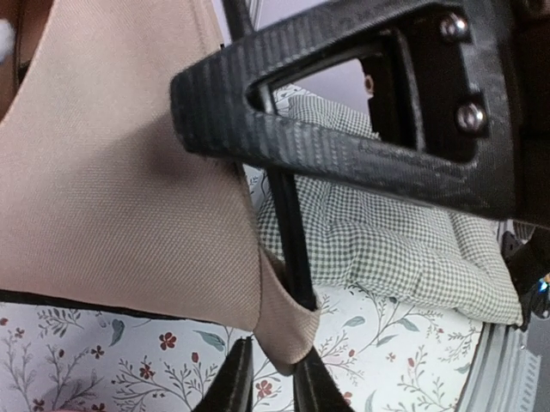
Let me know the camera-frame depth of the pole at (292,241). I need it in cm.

6.8 centimetres.

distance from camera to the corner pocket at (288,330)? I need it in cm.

7.4 centimetres.

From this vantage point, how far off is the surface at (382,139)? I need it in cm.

8.2 centimetres.

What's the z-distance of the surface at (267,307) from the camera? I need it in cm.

7.8 centimetres.

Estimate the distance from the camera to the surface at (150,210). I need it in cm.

7.4 centimetres.

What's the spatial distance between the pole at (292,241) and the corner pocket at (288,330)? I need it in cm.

2.6 centimetres.

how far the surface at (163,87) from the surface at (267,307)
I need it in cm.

6.8 centimetres.

